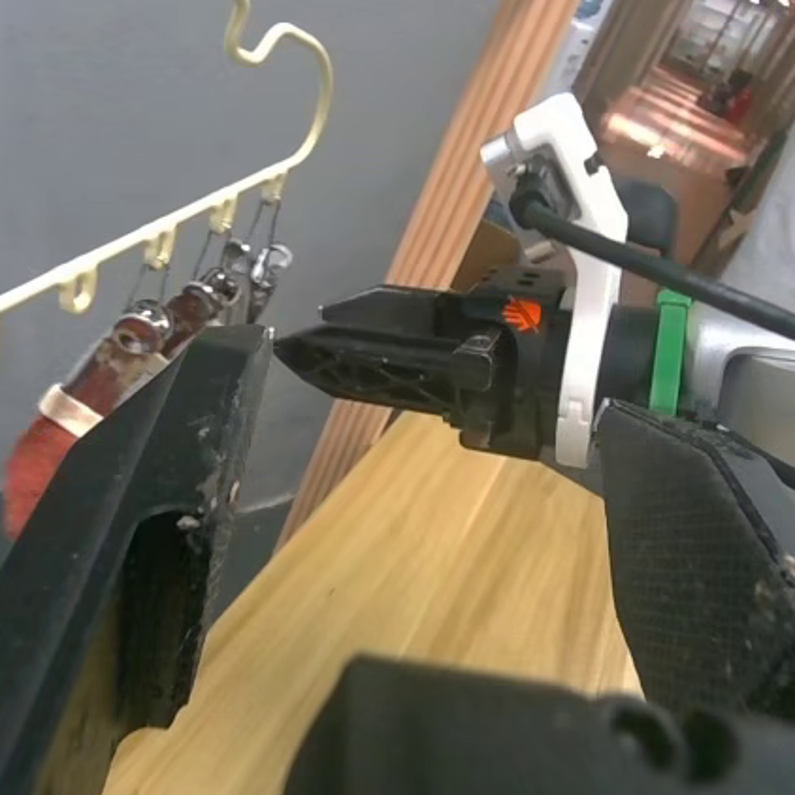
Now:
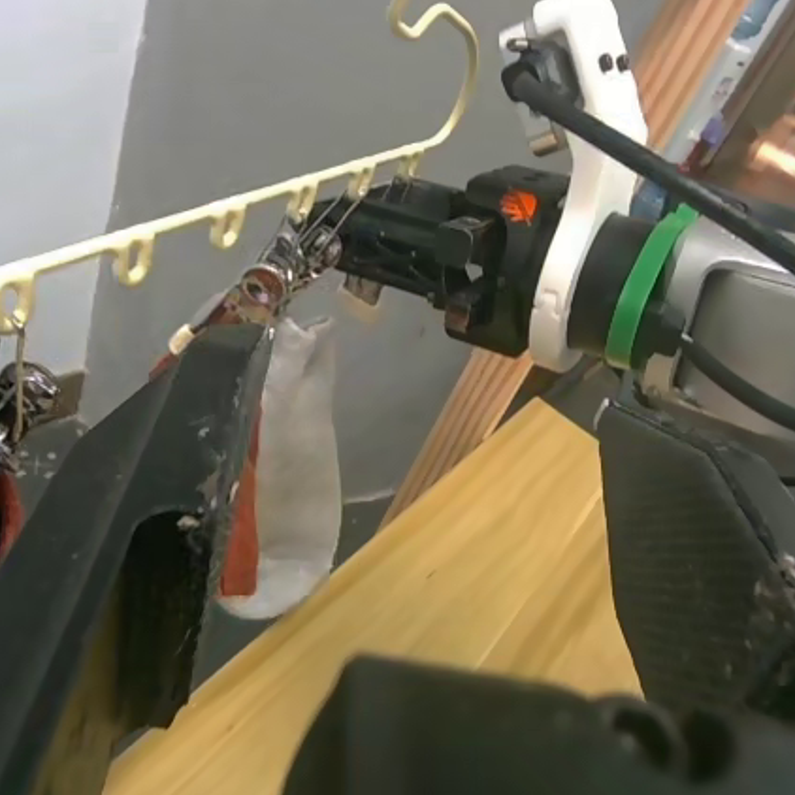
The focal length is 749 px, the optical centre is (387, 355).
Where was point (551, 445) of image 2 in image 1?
[434, 446]
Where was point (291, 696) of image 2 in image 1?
[200, 743]
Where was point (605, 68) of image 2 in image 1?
moved
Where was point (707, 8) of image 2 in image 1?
[544, 3]
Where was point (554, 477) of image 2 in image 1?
[445, 473]
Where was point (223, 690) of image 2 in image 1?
[126, 750]
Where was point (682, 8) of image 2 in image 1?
[521, 3]
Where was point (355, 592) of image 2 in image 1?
[257, 621]
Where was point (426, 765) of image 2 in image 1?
on the gripper
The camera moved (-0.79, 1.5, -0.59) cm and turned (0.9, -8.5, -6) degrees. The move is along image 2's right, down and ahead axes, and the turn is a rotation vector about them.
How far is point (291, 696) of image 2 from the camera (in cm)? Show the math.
Same point in image 1: (200, 743)
Lens distortion: small
With the camera's turn undone = (200, 743) rotated by (-0.9, 8.5, 6) degrees = (275, 731)
Shift in y = 731 - 696 = 35 px
Pixels from centre = 731 - 355 = 376 px
Depth = (focal length × move down - pixels from centre × move ahead) / shift = (749 × 1.5 - 376 × (-0.59)) / 35 = (1123.5 - (-221.84)) / 35 = 1345.34 / 35 = 38.4 cm
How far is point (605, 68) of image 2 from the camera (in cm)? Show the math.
Same point in image 1: it moved, so can't triangulate
Depth by eye ≈ 20.7 cm
